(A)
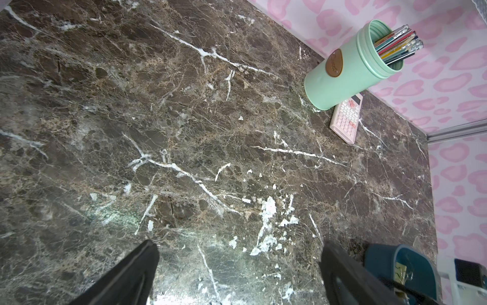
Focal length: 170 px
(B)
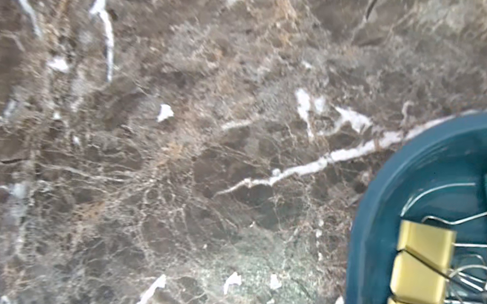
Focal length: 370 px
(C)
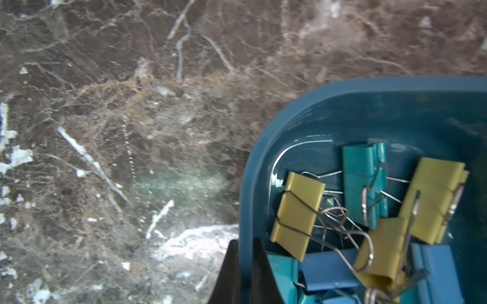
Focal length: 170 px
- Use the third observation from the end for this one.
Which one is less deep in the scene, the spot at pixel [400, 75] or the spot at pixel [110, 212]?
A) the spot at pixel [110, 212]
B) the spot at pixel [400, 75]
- A
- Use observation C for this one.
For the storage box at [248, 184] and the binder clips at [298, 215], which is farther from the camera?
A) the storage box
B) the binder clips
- B
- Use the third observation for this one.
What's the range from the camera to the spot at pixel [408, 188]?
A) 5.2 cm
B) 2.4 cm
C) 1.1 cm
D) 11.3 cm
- D
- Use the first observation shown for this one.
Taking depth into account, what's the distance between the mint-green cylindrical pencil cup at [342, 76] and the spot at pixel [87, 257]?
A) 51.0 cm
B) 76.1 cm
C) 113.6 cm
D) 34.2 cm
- A
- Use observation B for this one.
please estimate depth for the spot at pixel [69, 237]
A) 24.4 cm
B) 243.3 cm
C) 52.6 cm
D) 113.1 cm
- A
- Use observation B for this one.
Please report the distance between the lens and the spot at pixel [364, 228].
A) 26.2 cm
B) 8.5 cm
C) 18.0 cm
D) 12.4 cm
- D
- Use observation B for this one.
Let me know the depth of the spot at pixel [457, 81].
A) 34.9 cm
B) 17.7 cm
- B
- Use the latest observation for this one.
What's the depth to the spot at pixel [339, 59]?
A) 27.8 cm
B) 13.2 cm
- B
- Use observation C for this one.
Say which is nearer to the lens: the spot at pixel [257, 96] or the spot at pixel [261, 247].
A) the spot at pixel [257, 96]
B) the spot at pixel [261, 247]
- B
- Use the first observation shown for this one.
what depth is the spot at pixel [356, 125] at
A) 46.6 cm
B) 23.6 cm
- A
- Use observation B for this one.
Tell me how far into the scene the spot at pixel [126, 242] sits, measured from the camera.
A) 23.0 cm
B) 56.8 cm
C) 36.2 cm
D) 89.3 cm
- A
